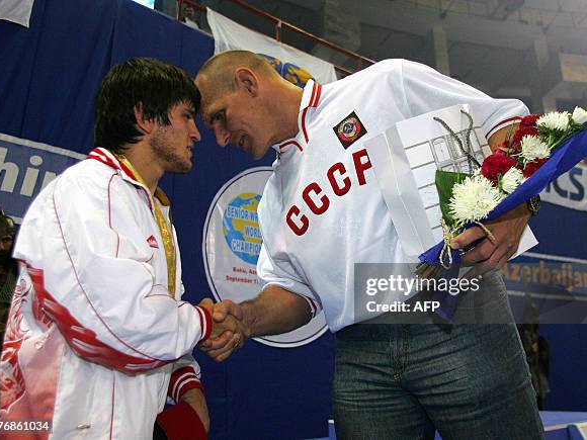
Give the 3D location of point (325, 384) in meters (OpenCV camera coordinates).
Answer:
(0.26, 1.37, 4.22)

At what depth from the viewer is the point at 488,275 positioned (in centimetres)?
128

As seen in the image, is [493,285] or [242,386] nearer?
[493,285]

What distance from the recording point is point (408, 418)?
1256mm

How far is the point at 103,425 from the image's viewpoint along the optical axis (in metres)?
1.19

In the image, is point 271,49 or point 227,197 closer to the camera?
point 227,197

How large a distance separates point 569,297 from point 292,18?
29.0ft

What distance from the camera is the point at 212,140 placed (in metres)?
4.09

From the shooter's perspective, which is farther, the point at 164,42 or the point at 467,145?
the point at 164,42

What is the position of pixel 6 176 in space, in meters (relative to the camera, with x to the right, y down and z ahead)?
(-1.72, -0.26, 3.07)

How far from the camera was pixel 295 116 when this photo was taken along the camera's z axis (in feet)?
5.39

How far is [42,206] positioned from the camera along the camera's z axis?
1.29 m

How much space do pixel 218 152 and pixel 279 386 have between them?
1.92 meters

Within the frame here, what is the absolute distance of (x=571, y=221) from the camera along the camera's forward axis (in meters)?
7.28

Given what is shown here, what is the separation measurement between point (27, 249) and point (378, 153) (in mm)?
906

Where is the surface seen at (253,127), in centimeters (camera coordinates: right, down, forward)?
(-13, -31, 172)

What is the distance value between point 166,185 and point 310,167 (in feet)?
8.02

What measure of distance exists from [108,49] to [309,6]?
925 cm

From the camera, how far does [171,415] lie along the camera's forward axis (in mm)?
1387

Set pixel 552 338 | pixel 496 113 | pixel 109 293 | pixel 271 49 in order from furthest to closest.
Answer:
pixel 552 338 > pixel 271 49 > pixel 496 113 > pixel 109 293

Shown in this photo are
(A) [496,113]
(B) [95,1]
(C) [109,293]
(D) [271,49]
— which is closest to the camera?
(C) [109,293]

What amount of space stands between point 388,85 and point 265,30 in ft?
41.3

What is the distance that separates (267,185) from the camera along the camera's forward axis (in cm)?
176
